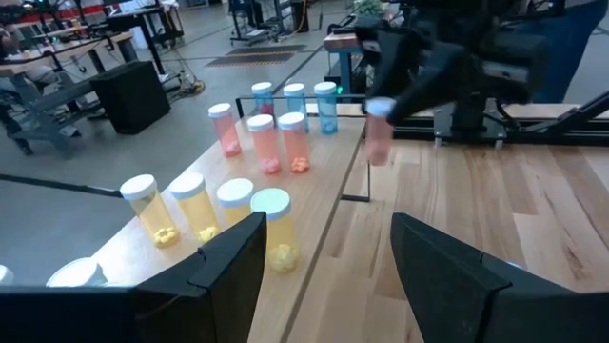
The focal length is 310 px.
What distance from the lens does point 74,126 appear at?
339.3 centimetres

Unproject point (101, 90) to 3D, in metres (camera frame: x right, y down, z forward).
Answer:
(-1.919, -0.776, 2.856)

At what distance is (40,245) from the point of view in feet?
5.95

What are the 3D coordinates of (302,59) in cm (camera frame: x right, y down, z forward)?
(-5.9, -155.8, 419.7)

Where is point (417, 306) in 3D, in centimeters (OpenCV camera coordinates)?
(3.2, 3.8, 8.9)

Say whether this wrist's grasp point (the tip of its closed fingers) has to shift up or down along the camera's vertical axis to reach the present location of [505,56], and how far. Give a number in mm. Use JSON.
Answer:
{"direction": "up", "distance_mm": 115}

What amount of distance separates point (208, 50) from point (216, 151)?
17.842 feet

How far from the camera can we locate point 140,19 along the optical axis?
3.68 meters

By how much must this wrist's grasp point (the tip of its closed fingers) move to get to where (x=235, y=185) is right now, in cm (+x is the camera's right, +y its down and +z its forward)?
(-6.2, -1.1, 11.5)

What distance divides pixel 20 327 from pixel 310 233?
231mm

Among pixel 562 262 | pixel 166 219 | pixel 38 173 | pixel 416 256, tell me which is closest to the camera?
pixel 416 256

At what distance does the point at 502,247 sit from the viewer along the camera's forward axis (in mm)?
393

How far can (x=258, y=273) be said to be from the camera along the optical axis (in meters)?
0.09

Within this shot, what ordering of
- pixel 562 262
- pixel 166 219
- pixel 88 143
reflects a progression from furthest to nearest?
pixel 88 143 → pixel 562 262 → pixel 166 219

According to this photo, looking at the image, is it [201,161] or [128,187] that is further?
[201,161]

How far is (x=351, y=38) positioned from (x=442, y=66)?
1441 millimetres

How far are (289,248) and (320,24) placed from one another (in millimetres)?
5754

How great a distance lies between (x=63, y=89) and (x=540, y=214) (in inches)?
146.43

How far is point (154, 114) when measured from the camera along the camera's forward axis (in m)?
3.20

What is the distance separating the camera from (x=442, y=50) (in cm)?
24.8

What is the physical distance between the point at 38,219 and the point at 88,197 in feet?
1.00

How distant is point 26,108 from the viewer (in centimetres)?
265.1

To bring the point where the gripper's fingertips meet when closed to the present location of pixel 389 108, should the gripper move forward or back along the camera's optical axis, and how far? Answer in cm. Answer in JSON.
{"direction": "forward", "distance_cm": 15.0}

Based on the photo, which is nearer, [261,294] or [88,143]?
[261,294]

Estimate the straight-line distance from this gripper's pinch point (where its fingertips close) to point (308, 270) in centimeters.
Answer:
13.4

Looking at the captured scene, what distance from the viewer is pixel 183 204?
0.24 metres

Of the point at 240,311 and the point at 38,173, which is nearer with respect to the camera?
the point at 240,311
